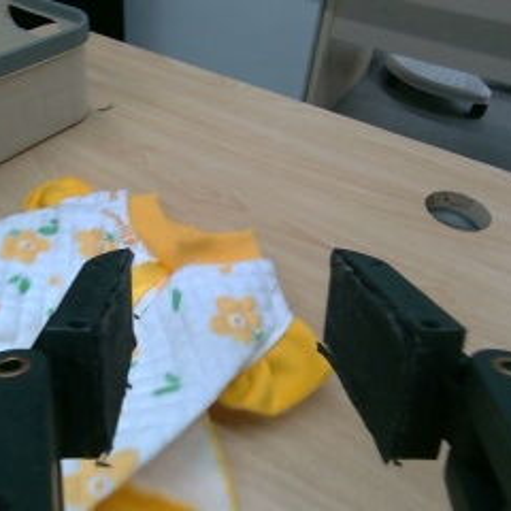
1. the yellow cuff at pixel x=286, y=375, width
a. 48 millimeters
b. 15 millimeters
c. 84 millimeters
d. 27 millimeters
d
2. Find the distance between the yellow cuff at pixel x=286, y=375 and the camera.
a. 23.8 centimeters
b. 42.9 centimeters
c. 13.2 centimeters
a
